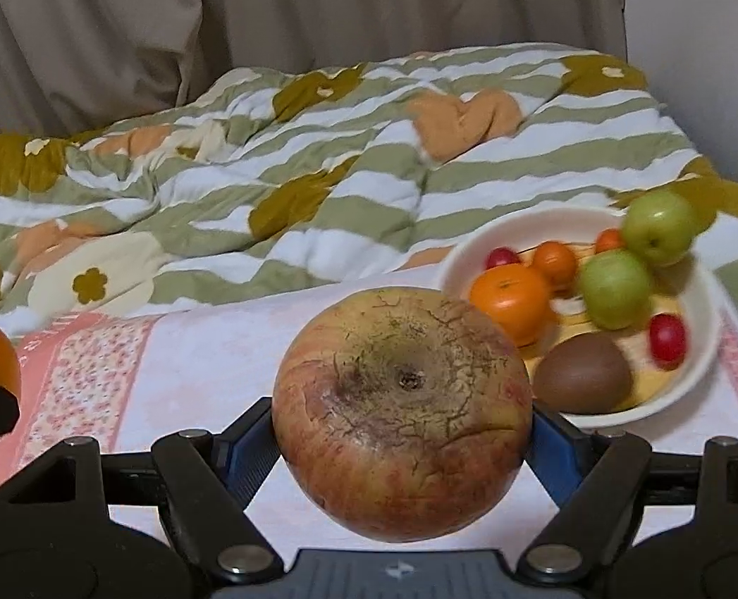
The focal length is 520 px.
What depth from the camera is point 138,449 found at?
360 mm

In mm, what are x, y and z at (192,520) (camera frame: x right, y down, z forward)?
(-26, 32, 68)

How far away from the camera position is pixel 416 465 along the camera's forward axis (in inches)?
4.07

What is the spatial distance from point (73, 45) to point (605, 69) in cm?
136.7

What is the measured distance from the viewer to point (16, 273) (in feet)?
2.947

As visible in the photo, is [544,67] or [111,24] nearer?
[544,67]

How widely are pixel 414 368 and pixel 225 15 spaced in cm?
142.7

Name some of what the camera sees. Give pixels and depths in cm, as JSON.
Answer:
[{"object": "wrinkled reddish-yellow apple", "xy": [402, 411], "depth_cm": 10.9}, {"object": "white bowl", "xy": [703, 343], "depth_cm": 28.5}, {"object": "kiwi", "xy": [582, 373], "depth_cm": 27.9}]

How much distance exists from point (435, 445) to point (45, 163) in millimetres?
1220

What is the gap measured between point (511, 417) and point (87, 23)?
1506 millimetres

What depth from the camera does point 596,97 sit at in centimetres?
90.7

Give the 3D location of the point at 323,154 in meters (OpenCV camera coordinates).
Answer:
(-0.084, -0.266, 0.943)

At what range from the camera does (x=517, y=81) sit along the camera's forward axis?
0.962m

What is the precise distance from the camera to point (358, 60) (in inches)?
54.98

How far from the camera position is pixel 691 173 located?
59.7 centimetres

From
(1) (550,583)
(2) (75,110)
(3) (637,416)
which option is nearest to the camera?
(1) (550,583)

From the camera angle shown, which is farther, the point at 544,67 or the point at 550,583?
the point at 544,67

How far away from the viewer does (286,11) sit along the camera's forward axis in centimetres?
128.4
